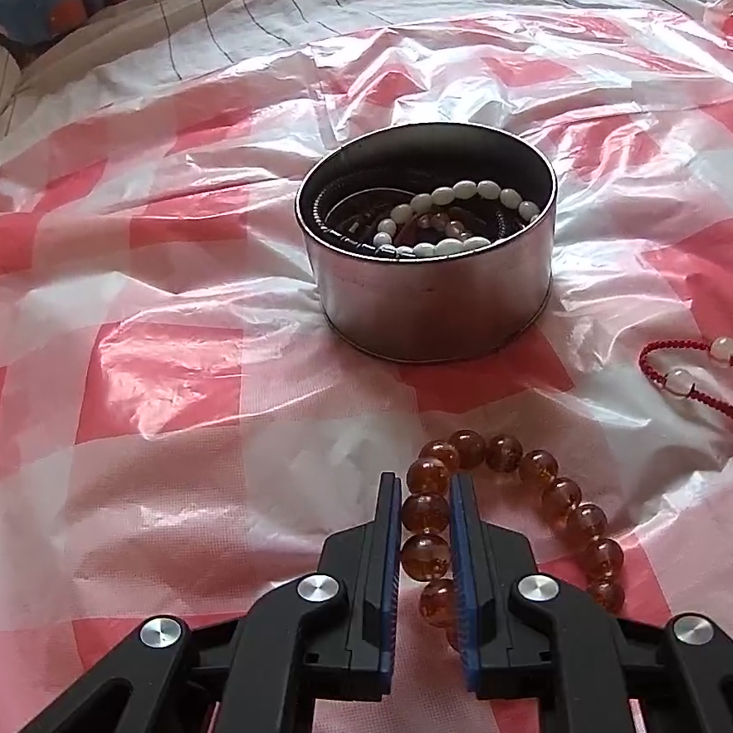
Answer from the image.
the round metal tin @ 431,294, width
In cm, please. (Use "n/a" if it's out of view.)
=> 8.6 cm
